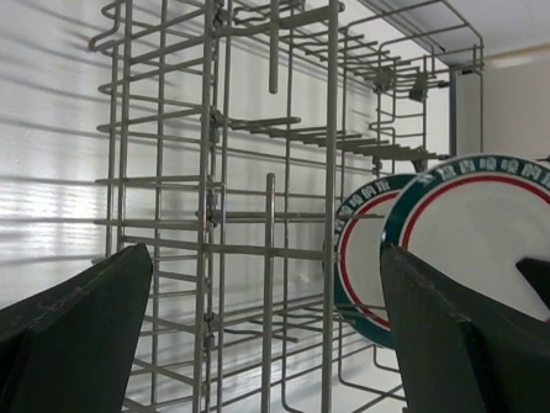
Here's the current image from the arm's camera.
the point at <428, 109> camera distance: 0.90 m.
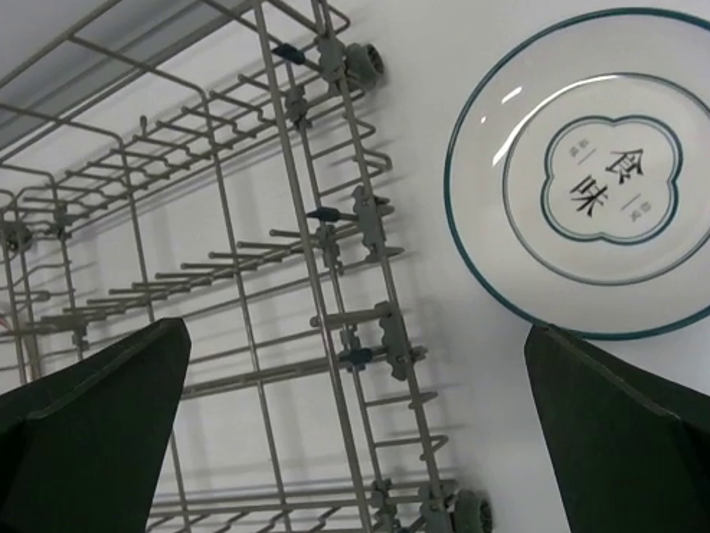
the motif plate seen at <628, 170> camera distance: 0.35 m.
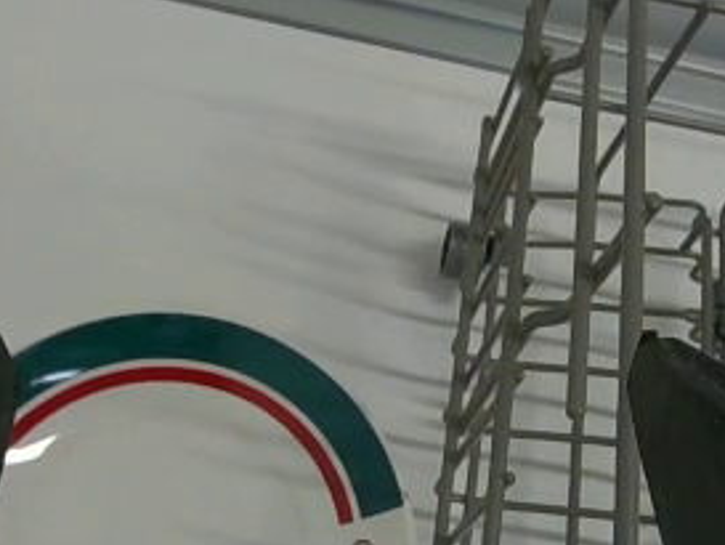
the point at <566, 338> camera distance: 0.48 m.
